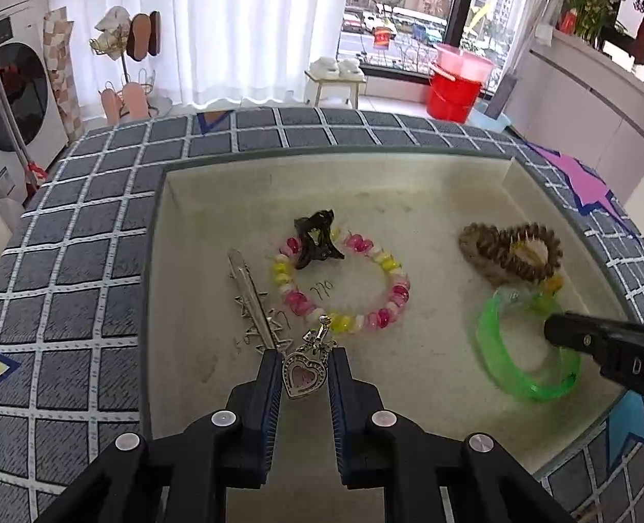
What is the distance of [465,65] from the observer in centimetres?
135.1

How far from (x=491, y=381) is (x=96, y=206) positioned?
0.281 meters

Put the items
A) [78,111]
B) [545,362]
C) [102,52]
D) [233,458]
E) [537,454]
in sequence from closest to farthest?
[233,458], [537,454], [545,362], [102,52], [78,111]

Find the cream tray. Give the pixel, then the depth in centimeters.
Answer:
(406, 182), 22.6 centimeters

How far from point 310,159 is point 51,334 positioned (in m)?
0.192

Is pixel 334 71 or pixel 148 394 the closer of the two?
pixel 148 394

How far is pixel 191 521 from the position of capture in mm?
40

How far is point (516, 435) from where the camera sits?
0.121 meters

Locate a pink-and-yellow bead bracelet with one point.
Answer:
(384, 264)

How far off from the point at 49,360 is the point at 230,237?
5.12 inches

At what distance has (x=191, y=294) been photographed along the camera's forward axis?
0.497ft

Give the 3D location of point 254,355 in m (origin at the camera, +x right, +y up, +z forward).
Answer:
(-0.030, -0.042, 0.136)

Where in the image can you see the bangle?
(498, 351)

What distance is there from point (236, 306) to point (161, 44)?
67.45 inches

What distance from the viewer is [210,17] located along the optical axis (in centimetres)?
114.1

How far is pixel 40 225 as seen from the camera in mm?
172

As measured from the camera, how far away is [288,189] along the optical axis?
202mm

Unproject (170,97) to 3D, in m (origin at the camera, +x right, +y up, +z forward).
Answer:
(-0.822, 0.924, 1.444)

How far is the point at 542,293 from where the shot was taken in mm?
171

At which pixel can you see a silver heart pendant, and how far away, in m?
(304,378), 0.130 m

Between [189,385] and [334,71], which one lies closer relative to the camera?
[189,385]

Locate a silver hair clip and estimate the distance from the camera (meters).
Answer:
(254, 305), 0.148 meters
